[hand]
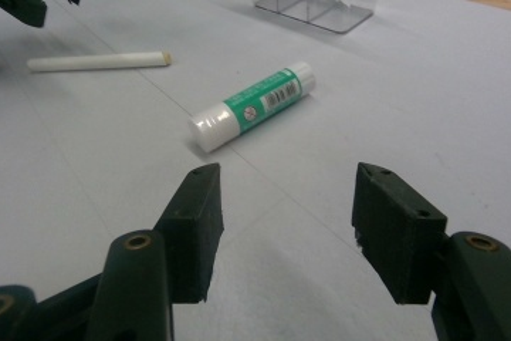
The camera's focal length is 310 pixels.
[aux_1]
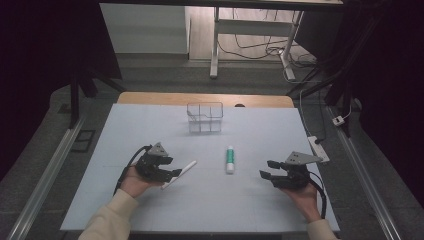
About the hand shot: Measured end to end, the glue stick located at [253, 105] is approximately 0.096 metres.
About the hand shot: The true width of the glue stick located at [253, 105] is 0.024 metres.
